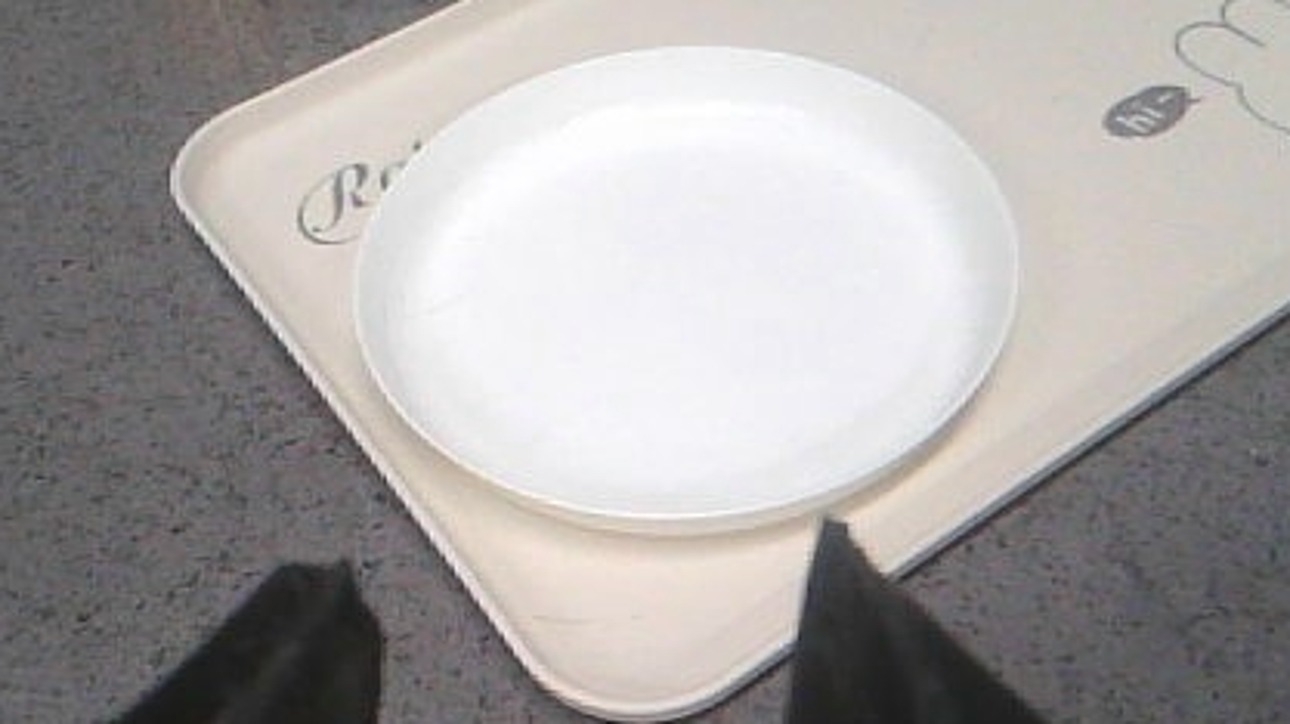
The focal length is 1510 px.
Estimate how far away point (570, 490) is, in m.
0.39
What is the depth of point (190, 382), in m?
0.44
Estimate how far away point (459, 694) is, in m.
0.36
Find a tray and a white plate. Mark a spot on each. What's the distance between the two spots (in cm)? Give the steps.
Tray: pixel (1217, 85), depth ≈ 47.5 cm
White plate: pixel (682, 286), depth ≈ 43.3 cm
Gap across the image ≈ 18.1 cm
Depth gap = 47.5 - 43.3 = 4.2 cm
Total distance = √(gap across the image² + depth gap²) = √(18.1² + 4.2²) = 18.6 cm
